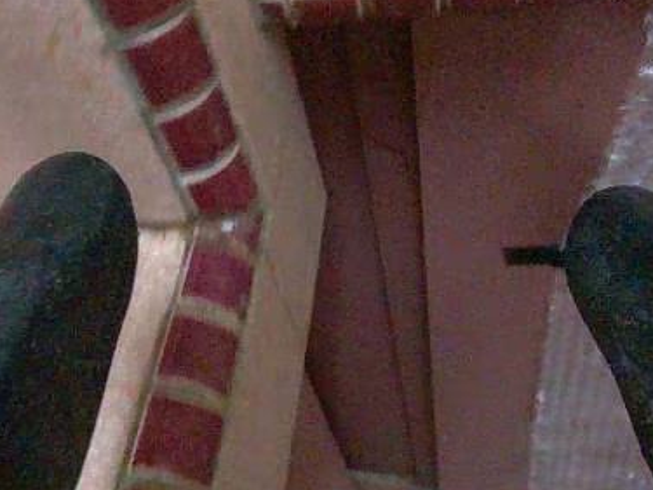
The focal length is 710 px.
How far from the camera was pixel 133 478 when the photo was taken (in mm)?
151

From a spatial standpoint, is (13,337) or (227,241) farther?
(227,241)

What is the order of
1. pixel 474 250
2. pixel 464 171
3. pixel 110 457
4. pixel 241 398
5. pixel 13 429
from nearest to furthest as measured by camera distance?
pixel 13 429 < pixel 110 457 < pixel 241 398 < pixel 464 171 < pixel 474 250

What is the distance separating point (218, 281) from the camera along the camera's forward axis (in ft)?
0.599

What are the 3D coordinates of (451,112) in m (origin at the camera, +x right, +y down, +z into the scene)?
(0.048, -0.051, 0.267)

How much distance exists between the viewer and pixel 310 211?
0.249m

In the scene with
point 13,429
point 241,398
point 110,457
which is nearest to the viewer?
point 13,429

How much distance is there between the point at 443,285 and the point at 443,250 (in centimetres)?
3.3

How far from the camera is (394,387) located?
52.0cm

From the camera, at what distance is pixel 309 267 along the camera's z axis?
0.811 feet

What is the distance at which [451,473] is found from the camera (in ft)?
2.106

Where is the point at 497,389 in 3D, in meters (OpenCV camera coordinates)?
(0.112, 0.095, 0.474)

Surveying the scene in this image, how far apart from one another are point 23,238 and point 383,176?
0.826 feet

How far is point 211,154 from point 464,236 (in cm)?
19.5

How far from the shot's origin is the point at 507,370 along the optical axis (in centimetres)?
45.1

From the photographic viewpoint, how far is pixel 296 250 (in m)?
0.233

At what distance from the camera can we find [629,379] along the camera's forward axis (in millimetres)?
90

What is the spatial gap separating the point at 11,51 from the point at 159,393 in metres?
0.083

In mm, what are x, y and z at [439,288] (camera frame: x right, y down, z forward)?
(61, 23, 387)

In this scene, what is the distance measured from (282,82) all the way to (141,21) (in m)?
0.076

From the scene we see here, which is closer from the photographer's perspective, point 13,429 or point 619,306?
point 13,429

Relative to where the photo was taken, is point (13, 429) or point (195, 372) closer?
point (13, 429)

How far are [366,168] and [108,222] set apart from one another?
0.236 metres
